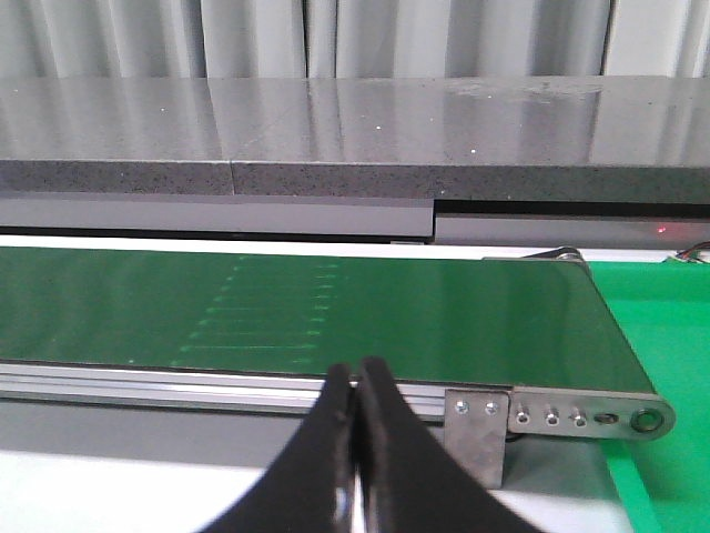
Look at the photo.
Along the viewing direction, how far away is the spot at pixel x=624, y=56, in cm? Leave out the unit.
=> 107.9
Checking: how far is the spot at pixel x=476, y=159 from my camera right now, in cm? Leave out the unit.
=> 57.7
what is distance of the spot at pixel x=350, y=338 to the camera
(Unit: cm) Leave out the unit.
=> 33.2
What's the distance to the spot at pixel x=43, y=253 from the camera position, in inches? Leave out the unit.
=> 17.6
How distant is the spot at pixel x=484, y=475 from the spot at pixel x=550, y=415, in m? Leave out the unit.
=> 0.057
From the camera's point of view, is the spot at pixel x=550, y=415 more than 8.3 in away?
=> Yep.
